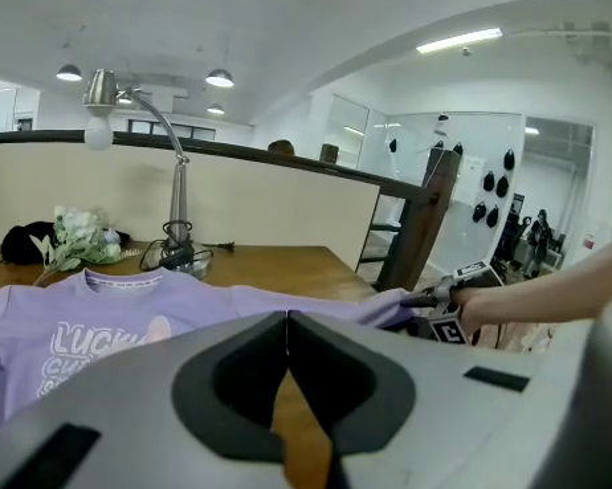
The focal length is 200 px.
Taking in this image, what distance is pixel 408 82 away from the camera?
2753mm

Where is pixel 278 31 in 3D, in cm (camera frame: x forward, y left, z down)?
(208.3, 33.5, -335.4)

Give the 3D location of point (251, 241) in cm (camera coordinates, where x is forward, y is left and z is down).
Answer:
(59.0, 16.6, -0.6)

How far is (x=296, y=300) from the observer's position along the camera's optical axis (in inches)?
15.90

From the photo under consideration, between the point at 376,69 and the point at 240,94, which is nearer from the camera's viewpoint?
the point at 376,69

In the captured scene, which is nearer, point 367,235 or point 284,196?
point 284,196

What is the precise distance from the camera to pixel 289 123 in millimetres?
3481

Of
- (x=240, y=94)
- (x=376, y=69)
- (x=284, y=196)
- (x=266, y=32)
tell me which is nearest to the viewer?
(x=284, y=196)

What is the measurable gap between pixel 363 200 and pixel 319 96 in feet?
9.962

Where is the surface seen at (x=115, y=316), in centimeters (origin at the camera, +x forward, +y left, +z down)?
(22.9, 28.9, 12.5)

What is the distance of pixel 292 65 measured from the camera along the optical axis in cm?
248.4

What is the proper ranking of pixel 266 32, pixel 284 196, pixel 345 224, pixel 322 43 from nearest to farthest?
pixel 284 196 < pixel 345 224 < pixel 322 43 < pixel 266 32

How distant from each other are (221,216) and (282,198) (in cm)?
18.7

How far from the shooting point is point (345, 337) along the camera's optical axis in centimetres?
8.4

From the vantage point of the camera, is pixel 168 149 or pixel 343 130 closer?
pixel 168 149

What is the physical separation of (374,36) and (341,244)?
192.0 cm

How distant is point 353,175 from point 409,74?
3.741 m

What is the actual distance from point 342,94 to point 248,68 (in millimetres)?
2015

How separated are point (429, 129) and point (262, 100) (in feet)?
11.544

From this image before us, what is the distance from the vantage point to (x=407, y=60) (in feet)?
7.983

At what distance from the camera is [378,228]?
3.152 feet

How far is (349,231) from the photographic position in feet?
2.465

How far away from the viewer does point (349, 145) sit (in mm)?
3516
